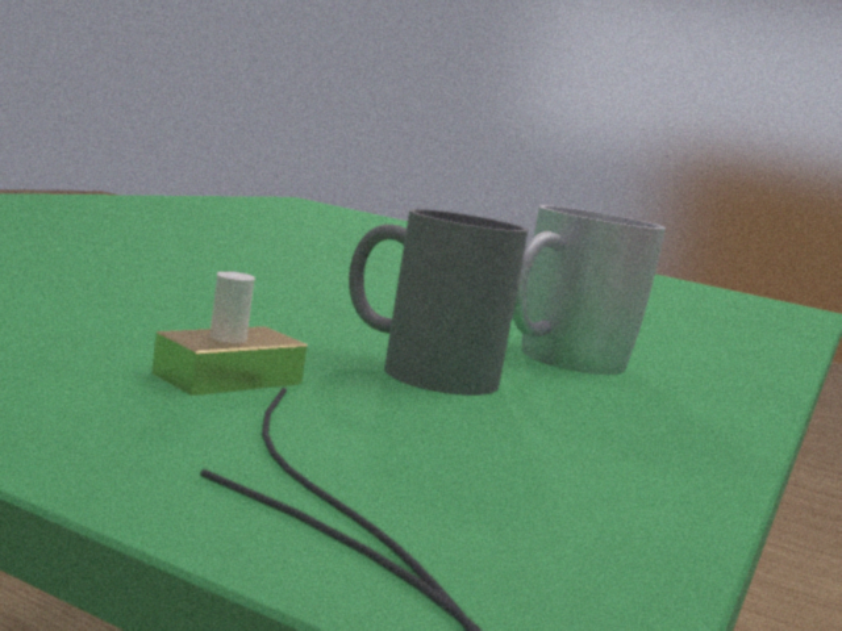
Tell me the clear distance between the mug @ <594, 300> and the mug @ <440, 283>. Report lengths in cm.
2.6 centimetres
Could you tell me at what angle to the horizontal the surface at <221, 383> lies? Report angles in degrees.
90 degrees
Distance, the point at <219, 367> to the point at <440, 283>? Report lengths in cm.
13.4 centimetres
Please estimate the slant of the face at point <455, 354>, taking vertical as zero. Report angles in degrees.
0 degrees
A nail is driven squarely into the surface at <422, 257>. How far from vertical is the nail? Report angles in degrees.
90 degrees
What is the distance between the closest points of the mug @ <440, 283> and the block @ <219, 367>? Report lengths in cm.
6.5 centimetres
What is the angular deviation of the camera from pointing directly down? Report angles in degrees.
79 degrees
